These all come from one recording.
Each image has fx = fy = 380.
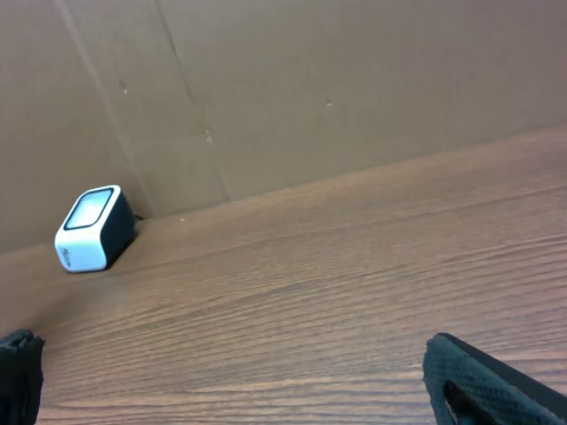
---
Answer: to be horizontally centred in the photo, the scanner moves right.
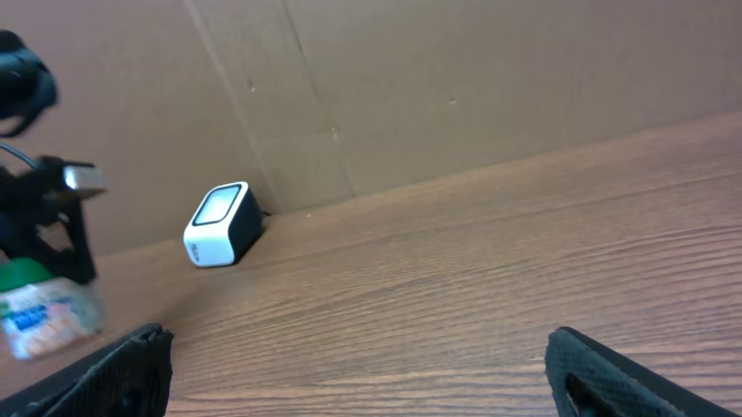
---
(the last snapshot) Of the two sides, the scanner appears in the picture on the left.
